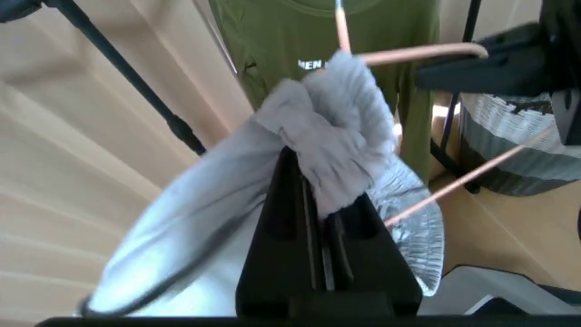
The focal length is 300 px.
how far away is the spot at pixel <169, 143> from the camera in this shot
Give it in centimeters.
Maybe 78.7 cm.
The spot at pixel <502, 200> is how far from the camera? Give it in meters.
The camera is 1.110 m from the spot at pixel <502, 200>.
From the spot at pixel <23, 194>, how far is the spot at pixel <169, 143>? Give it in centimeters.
They're about 36.2 cm apart.
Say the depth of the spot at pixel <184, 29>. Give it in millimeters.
Estimated at 597 mm.
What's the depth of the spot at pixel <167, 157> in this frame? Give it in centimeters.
Depth: 82.1 cm.
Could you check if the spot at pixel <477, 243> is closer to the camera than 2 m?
Yes.
